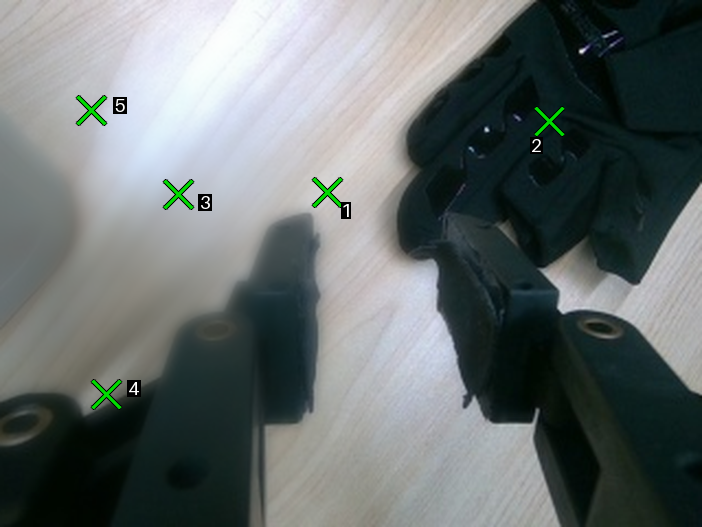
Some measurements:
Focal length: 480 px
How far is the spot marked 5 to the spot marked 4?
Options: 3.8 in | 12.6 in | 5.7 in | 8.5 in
3.8 in
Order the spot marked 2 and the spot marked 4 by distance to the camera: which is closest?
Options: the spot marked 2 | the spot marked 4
the spot marked 4
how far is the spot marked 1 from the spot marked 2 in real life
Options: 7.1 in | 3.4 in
3.4 in
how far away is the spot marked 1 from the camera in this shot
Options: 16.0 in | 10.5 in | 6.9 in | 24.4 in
6.9 in
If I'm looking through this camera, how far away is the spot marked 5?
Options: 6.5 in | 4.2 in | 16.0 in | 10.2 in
6.5 in
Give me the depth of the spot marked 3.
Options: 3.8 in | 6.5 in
6.5 in
